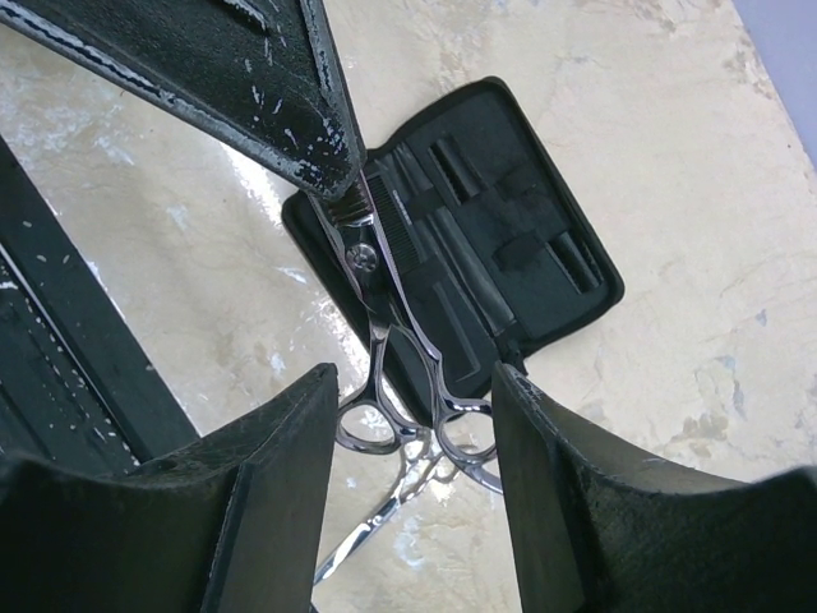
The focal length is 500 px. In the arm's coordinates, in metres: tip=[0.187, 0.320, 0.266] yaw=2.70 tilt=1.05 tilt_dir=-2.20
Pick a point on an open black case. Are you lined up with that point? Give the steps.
Open black case: at (536, 217)
Going straight down, the gripper lands at: (316, 382)
Error right in the image ≈ 0.171 m
Error up in the image ≈ 0.135 m
Image right, in the arm's axes = (cos(yaw), sin(yaw)) = (cos(2.70), sin(2.70)) = (-0.904, 0.427)
Image up, in the arm's axes = (-sin(yaw), cos(yaw)) = (-0.427, -0.904)
Move = error right · image right + error up · image up = 0.171 · (-0.904, 0.427) + 0.135 · (-0.427, -0.904) = (-0.212, -0.049) m
Goal = tip + move = (0.187, 0.320) + (-0.212, -0.049) = (-0.025, 0.271) m
Length of the move = √((-0.212)² + (-0.049)²) = 0.218 m
Lined up (within 0.02 m)? 0.218 ≥ 0.02, so no
